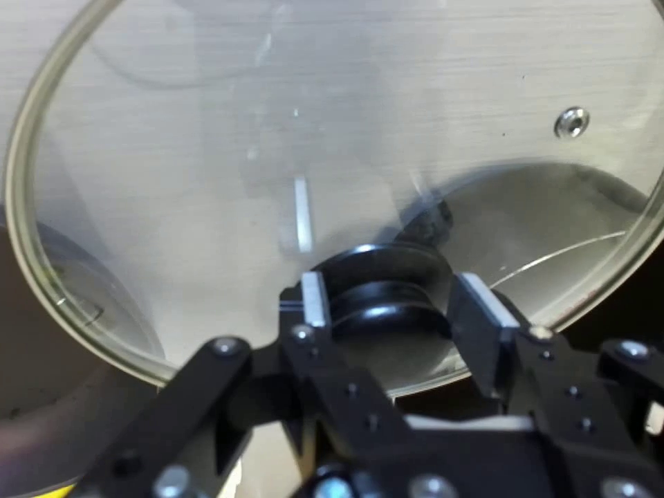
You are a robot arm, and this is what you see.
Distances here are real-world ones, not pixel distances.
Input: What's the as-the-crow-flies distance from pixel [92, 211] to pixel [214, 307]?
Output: 126 millimeters
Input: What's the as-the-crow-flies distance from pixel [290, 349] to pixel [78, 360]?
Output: 344 millimeters
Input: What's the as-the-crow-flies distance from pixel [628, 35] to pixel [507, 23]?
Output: 93 millimeters
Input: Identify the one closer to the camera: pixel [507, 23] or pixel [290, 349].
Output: pixel [290, 349]
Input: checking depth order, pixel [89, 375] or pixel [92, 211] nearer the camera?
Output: pixel [92, 211]
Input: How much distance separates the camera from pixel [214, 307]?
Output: 405 millimeters
